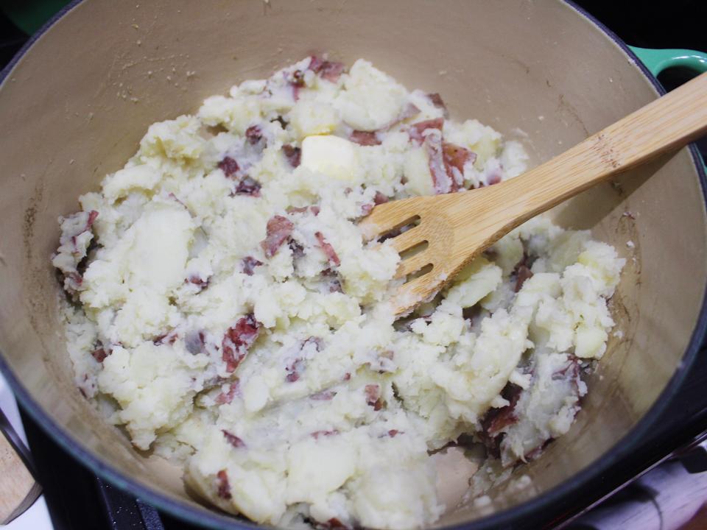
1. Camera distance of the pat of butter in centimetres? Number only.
43.1
